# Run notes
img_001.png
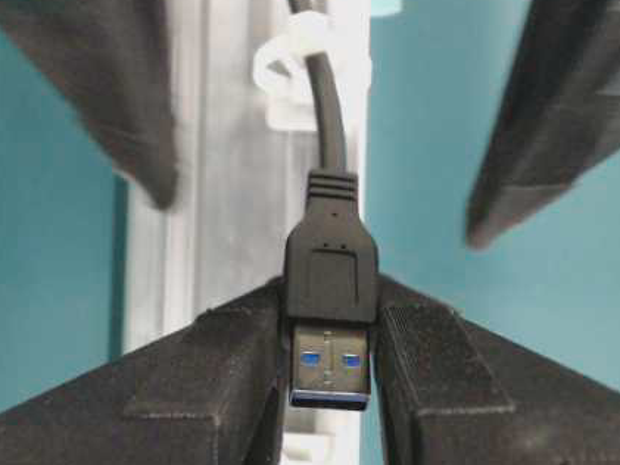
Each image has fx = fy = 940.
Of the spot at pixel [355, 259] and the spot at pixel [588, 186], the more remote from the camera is the spot at pixel [588, 186].
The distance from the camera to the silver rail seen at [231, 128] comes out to 239 mm.
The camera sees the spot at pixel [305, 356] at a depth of 138 mm.
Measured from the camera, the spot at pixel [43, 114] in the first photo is 264 mm away.
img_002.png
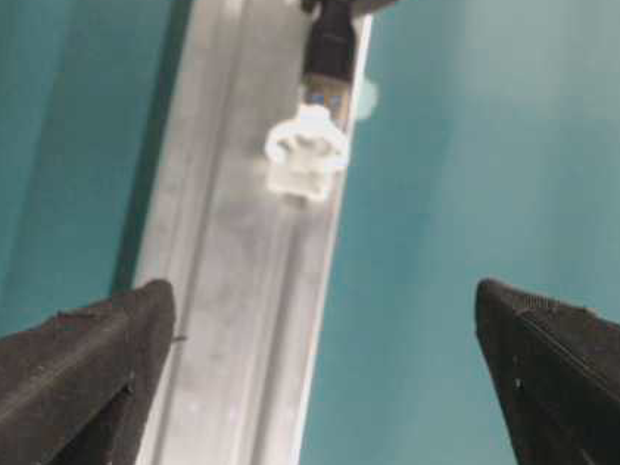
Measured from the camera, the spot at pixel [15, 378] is 96 mm away.
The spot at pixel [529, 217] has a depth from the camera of 332 mm.
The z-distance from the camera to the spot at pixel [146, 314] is 136 mm.
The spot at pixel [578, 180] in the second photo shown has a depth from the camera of 337 mm.
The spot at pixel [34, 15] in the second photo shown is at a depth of 324 mm.
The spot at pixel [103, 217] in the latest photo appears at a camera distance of 310 mm.
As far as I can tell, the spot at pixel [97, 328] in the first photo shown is 258 mm from the camera.
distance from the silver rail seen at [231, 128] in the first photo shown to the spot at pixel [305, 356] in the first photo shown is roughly 112 mm
